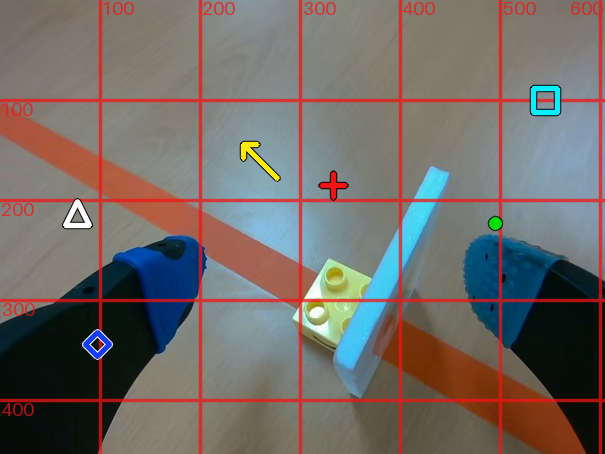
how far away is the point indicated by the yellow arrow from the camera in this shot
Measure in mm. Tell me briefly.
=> Maybe 220 mm.
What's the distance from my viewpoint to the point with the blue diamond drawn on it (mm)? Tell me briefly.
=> Somewhere near 75 mm.
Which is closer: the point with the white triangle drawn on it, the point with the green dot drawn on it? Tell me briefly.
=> Looks like the point with the green dot drawn on it.
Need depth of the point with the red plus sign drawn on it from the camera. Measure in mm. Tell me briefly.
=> About 199 mm.
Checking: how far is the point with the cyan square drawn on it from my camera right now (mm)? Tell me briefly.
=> Its depth is about 212 mm.
